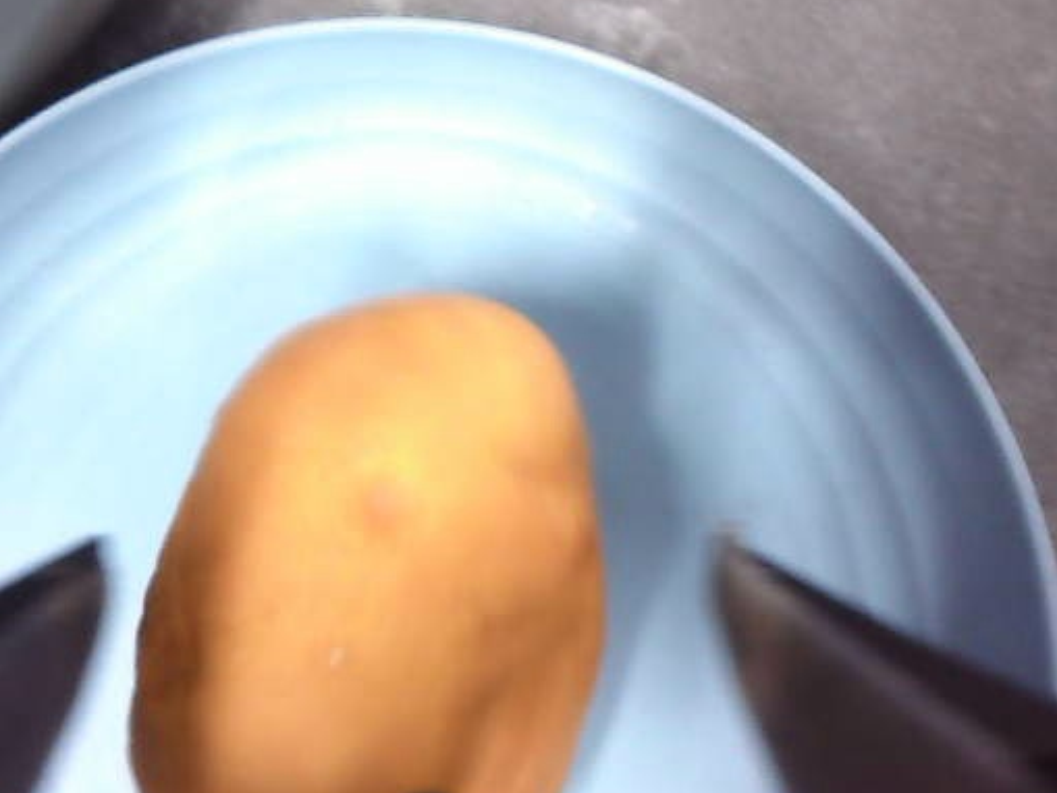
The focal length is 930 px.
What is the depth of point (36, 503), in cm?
16.9
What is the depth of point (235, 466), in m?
0.12
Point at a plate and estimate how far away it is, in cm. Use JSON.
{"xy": [11, 383], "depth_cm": 17.0}
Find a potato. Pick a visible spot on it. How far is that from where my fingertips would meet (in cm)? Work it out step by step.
Where the fingertips would meet: at (412, 559), depth ≈ 13.4 cm
Potato: at (370, 632), depth ≈ 10.4 cm
Forward = object depth − fingertip depth = 10.4 − 13.4 = -3.0 cm
Right of the fingertips ≈ -0.5 cm
Down from the fingertips ≈ 0.2 cm
Total distance = √(forward² + right² + down²) = √((-3.0)² + (-0.5)² + 0.2²) = 3.0 cm
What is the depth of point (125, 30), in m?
0.19
